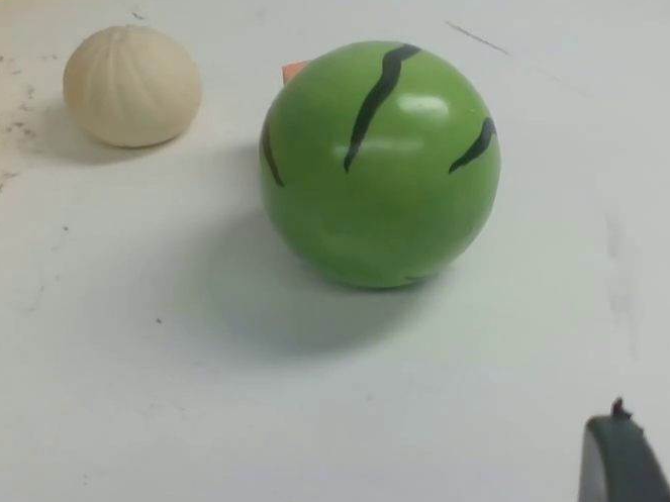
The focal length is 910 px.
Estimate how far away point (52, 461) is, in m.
0.259
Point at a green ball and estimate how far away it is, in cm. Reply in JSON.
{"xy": [378, 140], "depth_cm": 25.5}
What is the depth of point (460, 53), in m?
0.410
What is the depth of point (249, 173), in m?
0.352
